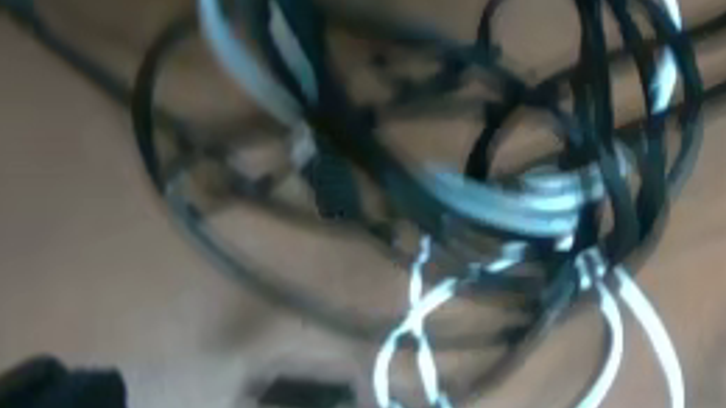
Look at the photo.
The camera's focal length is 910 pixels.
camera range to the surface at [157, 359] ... 30.2 cm.
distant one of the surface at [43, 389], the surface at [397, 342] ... The surface at [397, 342].
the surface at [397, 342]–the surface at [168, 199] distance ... 8.8 cm.
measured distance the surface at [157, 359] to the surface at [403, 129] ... 10.8 cm.
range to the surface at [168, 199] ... 30.3 cm.
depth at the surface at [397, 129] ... 32.5 cm.
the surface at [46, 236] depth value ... 30.0 cm.
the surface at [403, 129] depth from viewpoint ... 32.5 cm.
